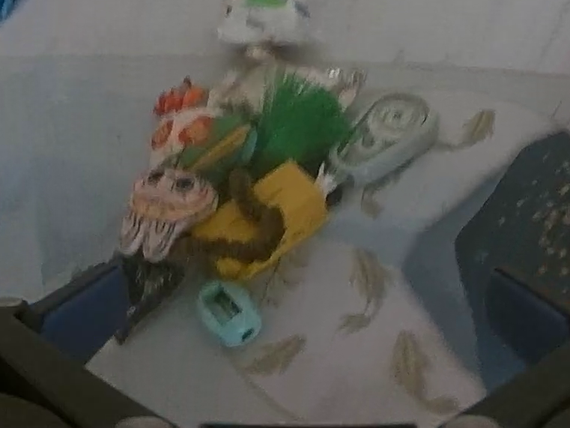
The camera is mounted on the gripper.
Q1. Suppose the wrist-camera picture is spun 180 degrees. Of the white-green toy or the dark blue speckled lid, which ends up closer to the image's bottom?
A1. The white-green toy

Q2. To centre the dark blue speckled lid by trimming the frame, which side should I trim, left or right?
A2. Left

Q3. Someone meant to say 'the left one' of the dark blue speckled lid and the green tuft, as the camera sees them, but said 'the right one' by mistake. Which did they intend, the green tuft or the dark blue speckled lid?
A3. The green tuft

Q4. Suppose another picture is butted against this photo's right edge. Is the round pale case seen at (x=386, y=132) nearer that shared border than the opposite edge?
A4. Yes

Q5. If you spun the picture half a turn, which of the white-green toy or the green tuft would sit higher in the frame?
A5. The green tuft

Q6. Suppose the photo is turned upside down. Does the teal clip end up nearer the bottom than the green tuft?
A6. No

